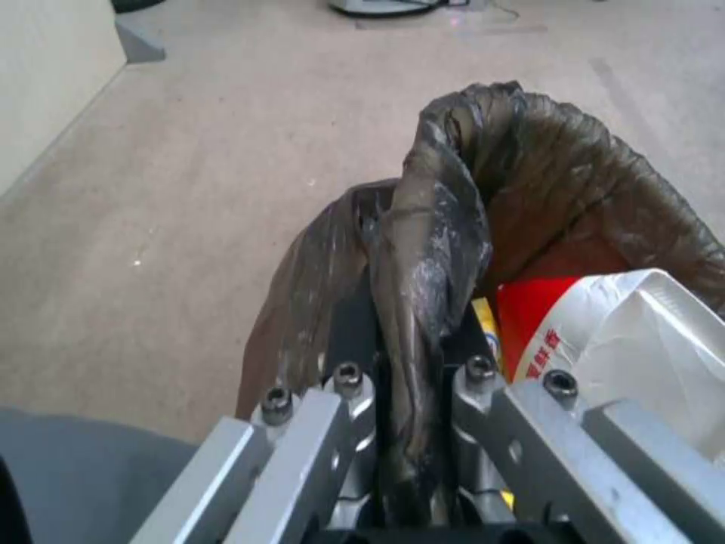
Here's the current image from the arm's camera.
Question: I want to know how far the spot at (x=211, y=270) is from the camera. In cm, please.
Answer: ~73.4cm.

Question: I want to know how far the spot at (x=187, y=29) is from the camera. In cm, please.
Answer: ~149.9cm.

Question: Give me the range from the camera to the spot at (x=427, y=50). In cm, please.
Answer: ~126.2cm.

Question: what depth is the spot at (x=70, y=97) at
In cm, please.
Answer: ~108.5cm.

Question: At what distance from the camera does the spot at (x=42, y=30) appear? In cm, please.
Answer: ~99.5cm.

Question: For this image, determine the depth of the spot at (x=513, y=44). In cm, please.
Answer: ~124.8cm.

